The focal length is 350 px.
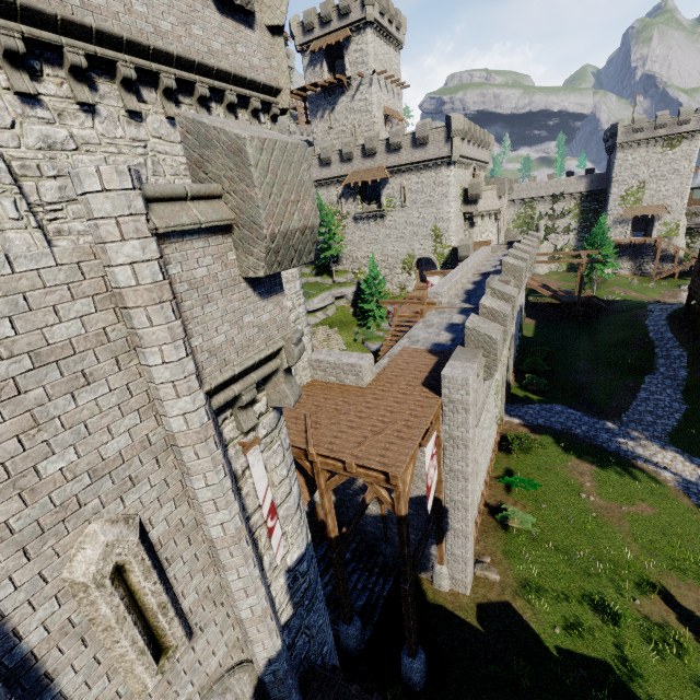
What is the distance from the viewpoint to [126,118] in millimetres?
7820

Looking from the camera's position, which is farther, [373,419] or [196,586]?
[373,419]

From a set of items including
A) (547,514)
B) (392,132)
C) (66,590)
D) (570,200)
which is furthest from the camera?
(570,200)

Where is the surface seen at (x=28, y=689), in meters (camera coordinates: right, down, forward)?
(-3.44, 3.64, 3.76)

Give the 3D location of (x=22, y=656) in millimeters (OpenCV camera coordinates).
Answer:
(-3446, 3227, 3682)

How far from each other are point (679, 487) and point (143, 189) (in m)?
27.6

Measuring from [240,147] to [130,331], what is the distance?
2679 millimetres

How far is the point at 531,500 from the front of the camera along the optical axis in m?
19.9

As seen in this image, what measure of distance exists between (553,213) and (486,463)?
5975 centimetres

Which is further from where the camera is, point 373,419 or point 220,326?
point 373,419

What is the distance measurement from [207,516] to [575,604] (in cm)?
1696

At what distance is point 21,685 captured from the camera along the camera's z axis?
370cm

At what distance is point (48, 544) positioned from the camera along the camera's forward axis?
3803 millimetres

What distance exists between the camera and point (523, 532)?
59.3 ft

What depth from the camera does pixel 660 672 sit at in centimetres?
1231

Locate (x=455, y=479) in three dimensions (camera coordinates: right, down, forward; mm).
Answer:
(4010, 4924, 13297)

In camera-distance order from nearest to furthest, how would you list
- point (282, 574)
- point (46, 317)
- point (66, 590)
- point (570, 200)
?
point (46, 317)
point (66, 590)
point (282, 574)
point (570, 200)

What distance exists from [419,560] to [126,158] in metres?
13.9

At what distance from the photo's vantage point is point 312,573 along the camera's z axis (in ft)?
28.8

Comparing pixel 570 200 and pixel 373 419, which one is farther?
pixel 570 200

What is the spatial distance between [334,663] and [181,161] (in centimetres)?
1466

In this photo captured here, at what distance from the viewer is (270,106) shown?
11.4m

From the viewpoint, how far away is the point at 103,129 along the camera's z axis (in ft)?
24.4
